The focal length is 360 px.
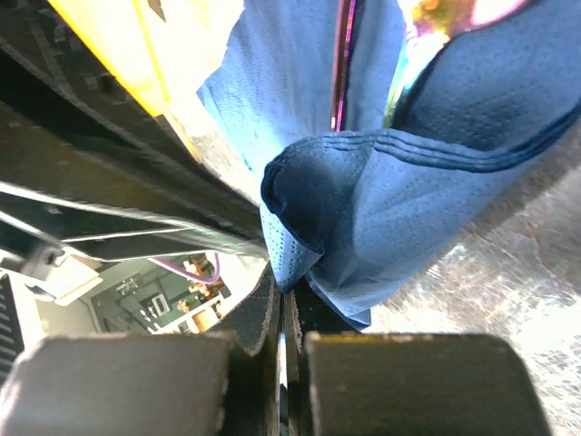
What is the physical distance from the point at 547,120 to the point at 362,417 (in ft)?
0.210

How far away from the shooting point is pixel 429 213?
78mm

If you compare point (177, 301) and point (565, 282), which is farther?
point (177, 301)

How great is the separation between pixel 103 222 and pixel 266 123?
0.087 m

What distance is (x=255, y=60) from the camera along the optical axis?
0.154m

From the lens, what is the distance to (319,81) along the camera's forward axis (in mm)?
118

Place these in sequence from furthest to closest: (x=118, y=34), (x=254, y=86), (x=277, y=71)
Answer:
1. (x=118, y=34)
2. (x=254, y=86)
3. (x=277, y=71)

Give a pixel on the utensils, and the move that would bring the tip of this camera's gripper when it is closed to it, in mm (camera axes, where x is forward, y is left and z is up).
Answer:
(345, 64), offset (-49, -18, 64)

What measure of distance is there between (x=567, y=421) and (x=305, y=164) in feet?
0.325

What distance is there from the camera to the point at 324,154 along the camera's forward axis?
84 millimetres

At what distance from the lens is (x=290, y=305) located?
95 mm

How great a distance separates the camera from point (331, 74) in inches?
4.34

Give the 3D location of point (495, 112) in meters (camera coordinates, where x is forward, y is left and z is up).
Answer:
(0.072, -0.042, 0.022)

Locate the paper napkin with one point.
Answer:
(408,209)

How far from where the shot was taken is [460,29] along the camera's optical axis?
69 millimetres

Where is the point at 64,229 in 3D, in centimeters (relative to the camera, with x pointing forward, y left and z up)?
(12.8, 8.2, -0.4)

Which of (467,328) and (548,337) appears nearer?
(548,337)

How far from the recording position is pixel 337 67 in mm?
103

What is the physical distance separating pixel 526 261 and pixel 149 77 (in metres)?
0.389
